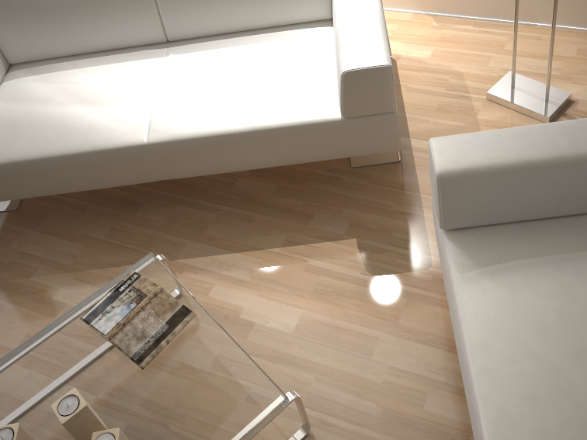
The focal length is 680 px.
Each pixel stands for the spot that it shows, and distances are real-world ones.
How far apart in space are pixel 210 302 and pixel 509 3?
6.35 ft

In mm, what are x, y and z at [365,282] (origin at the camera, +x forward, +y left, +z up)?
(2306, -241, -205)

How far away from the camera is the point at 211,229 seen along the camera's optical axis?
102 inches

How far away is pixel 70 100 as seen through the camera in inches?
103

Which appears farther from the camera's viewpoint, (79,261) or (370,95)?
(79,261)

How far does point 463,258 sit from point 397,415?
505 millimetres

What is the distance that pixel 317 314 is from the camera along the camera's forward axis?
7.41 ft

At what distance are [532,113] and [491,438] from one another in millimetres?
1536

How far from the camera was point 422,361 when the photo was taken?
82.1 inches

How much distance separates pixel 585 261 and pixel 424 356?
589 mm

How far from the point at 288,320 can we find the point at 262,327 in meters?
0.09

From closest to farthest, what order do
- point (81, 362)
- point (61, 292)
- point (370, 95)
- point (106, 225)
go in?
point (81, 362)
point (370, 95)
point (61, 292)
point (106, 225)

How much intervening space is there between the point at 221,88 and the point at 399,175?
751 mm

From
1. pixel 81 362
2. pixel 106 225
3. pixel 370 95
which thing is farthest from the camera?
pixel 106 225

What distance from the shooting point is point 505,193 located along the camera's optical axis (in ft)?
5.89

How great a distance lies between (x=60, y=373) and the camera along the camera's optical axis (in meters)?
2.00

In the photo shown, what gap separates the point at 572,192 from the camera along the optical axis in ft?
5.86

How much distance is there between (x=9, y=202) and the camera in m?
2.89

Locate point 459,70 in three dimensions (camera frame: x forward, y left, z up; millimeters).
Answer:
(2942, -738, 664)

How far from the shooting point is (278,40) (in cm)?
264

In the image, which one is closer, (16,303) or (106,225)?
(16,303)

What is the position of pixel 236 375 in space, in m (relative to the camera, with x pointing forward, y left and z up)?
(1.89, 0.15, -0.41)

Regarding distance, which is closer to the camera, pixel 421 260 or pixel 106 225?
pixel 421 260
